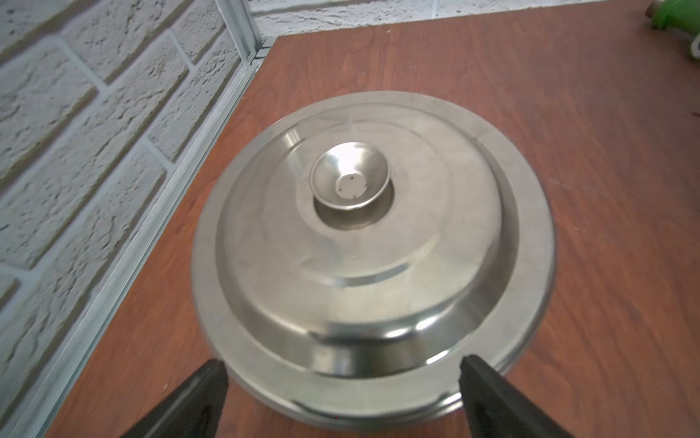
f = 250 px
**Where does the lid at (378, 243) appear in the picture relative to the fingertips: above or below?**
above

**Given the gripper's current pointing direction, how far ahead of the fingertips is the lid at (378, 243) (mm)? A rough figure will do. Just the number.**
62

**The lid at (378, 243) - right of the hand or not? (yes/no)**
yes

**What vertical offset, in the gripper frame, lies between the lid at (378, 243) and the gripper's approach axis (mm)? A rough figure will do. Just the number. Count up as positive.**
14

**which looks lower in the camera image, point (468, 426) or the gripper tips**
point (468, 426)

